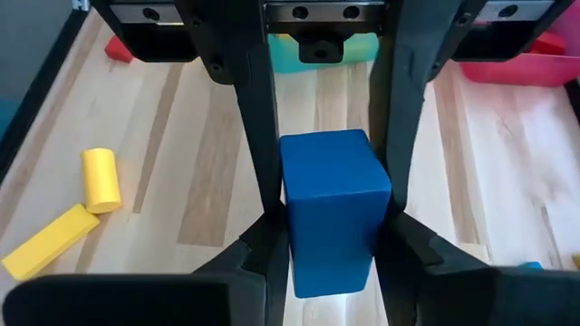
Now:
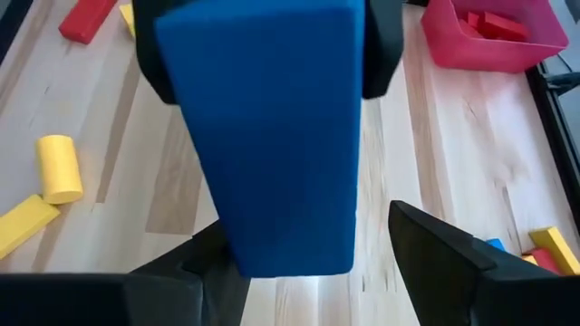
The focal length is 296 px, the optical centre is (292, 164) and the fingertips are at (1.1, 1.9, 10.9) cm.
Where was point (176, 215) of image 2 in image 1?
[206, 226]
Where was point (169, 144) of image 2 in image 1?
[201, 157]
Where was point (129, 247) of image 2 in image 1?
[162, 257]
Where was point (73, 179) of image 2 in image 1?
[113, 191]
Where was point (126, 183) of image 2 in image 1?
[160, 194]
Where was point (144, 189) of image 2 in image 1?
[177, 201]
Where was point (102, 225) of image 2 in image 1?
[138, 235]
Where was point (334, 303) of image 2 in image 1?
[360, 311]
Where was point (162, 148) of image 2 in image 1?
[195, 161]
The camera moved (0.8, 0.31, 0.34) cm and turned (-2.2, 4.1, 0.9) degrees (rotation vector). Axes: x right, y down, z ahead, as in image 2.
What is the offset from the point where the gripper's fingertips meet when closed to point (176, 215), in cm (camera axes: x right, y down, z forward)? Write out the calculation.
Match in image 1: (206, 226)
Lens distortion: small
Corrected for the turn = (206, 226) rotated by (2.2, -4.1, -0.9) degrees = (184, 217)
Parallax in x = 184 - 176 = 8 px, too small to triangulate
Depth ≈ 30.0 cm
Right of the camera = (x - centre x) × depth / focal length = (176 - 292) × 30.0 / 296 = -11.8 cm
Down from the camera = (y - centre y) × depth / focal length = (215 - 164) × 30.0 / 296 = 5.2 cm
From the fingertips = (right, down, depth) - fingertips = (-11.8, 5.2, 30.0) - (1.1, 1.9, 10.9) = (-12.9, 3.3, 19.1) cm
Between the fingers? no
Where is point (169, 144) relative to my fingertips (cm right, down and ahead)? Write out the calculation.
Match in image 1: (201, 157)
Lens distortion: small
Corrected for the turn = (201, 157) rotated by (2.2, -4.1, -0.9) degrees = (177, 147)
Parallax in x = 177 - 169 = 8 px, too small to triangulate
Depth ≈ 32.6 cm
Right of the camera ≈ -13.7 cm
Down from the camera ≈ -2.2 cm
From the fingertips = (right, down, depth) - fingertips = (-13.7, -2.2, 32.6) - (1.1, 1.9, 10.9) = (-14.8, -4.1, 21.7) cm
Between the fingers? no
